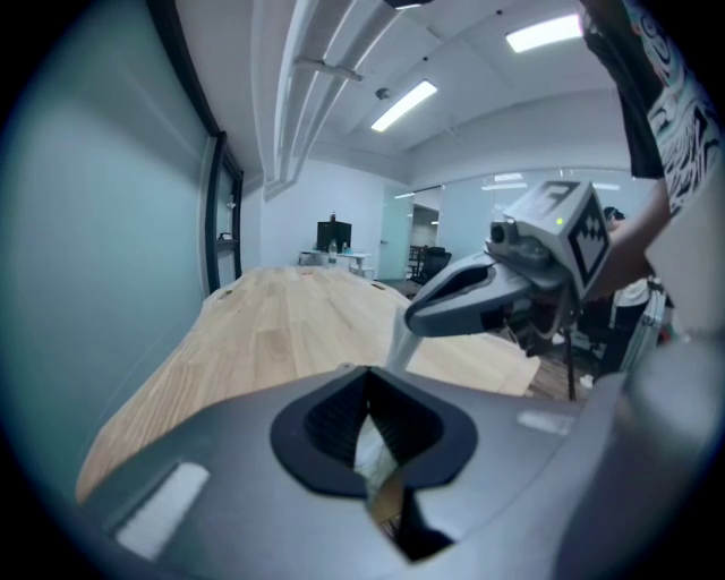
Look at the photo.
How far into the scene is the wipe at (399, 346), counting from the camera? (in meters)
Approximately 0.16 m
By what amount is point (266, 178) deeper than point (486, 316)? (in meters)
Approximately 2.29 m
Is point (487, 210) farther from the camera than point (326, 162), or is it the other way around?
Point (326, 162)
I need to know which is nearer the camera, point (264, 231) or point (391, 148).
Point (264, 231)
how far is it the wipe at (399, 346) to point (264, 231)
(in meters)
Approximately 3.39 m
